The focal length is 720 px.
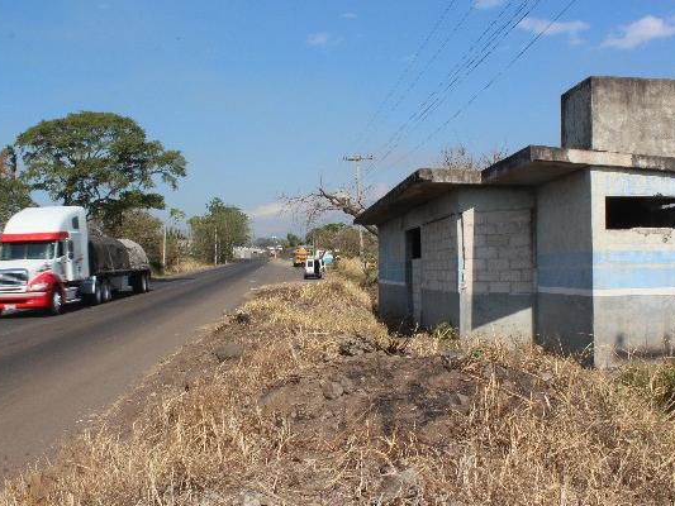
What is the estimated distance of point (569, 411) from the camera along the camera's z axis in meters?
5.81

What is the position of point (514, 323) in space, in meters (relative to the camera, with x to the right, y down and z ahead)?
(3.08, 1.22, 12.48)

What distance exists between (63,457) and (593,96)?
8.83m

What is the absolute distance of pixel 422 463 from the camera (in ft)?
15.9

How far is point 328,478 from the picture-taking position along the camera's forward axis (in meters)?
4.68

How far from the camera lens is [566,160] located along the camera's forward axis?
32.5 feet

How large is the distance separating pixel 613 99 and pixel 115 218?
3515 cm

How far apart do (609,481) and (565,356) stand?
6.30 meters

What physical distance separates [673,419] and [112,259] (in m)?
27.1

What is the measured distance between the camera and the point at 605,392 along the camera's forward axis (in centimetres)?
656

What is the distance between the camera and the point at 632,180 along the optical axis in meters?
10.3

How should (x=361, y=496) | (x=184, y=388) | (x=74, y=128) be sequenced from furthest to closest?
(x=74, y=128), (x=184, y=388), (x=361, y=496)

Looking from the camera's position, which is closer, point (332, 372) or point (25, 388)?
point (332, 372)

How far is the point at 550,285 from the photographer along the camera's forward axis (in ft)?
38.4

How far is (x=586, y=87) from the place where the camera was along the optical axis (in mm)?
11062

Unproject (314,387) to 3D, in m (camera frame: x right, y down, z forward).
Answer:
(-0.21, 1.24, 6.62)

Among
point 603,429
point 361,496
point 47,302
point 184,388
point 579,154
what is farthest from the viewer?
point 47,302

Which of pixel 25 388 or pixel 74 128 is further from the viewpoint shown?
pixel 74 128

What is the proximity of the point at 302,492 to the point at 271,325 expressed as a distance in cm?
829

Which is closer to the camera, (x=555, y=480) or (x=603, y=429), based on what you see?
(x=555, y=480)

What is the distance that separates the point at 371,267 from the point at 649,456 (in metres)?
29.3

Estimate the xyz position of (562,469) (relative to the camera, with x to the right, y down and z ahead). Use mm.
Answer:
(1546, 1490, 4920)

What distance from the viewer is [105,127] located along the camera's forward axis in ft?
132
